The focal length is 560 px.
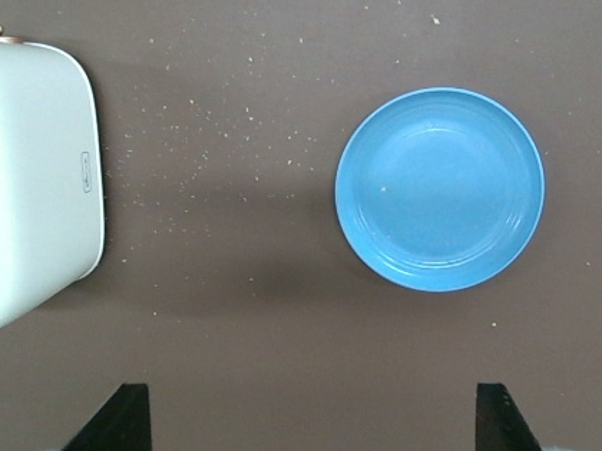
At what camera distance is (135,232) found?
1.904ft

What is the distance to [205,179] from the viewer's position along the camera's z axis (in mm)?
560

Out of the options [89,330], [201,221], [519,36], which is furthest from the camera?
[89,330]

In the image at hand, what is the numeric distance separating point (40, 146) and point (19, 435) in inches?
14.58

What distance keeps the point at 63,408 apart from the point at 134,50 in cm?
39.2

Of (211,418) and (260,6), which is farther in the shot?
(211,418)

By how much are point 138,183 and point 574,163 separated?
432 mm

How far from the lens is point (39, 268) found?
0.460 m

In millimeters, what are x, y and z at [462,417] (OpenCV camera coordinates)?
(175, 207, 600)

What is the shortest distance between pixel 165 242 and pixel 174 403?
0.590 feet

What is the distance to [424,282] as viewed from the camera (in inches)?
21.53

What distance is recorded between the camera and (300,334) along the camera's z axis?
59.2cm

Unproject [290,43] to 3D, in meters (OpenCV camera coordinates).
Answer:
(-0.010, -0.173, 0.518)

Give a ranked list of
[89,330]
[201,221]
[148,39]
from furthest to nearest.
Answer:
[89,330] > [201,221] > [148,39]

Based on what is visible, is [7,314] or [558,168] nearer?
[7,314]

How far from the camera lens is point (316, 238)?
0.565 m

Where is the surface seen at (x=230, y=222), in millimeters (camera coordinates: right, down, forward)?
(-70, -4, 569)

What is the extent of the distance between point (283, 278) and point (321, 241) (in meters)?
0.056

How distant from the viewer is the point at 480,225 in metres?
0.537

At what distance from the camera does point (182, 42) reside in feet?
1.730

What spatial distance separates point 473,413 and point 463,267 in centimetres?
17.1

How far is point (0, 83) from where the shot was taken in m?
0.409

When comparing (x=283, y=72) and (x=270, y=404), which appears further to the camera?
(x=270, y=404)
